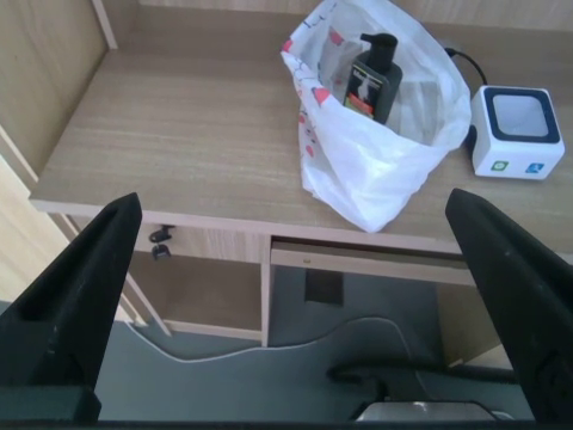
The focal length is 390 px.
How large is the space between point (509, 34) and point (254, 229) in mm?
633

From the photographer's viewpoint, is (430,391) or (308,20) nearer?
(308,20)

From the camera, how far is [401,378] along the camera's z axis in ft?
3.572

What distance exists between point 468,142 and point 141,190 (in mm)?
462

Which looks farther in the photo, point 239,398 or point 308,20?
point 239,398

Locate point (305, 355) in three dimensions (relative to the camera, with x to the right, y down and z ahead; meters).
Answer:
(0.050, 0.391, 1.103)

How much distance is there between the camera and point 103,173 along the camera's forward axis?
20.57 inches

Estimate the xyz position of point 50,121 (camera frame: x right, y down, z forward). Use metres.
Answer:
(-0.348, -0.139, 0.560)

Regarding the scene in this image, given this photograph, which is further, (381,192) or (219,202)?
(219,202)

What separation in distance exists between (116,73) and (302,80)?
0.338 m

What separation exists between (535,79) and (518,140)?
0.247 metres

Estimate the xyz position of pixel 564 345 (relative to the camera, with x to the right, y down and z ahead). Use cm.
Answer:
(5.6, 2.7, 8.4)

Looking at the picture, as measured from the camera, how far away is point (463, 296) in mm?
1067

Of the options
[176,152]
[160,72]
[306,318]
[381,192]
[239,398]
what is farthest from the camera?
[306,318]

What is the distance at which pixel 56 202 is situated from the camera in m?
0.492

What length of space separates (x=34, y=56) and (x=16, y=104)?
0.074m

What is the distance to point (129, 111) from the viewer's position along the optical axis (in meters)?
0.592

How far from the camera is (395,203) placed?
0.471 m

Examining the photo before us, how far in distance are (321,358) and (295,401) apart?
0.442ft

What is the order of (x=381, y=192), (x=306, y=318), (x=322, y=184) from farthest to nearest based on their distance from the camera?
1. (x=306, y=318)
2. (x=322, y=184)
3. (x=381, y=192)

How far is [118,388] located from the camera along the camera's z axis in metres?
1.024

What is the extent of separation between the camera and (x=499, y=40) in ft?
2.488

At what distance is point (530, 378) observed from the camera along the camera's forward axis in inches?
3.75
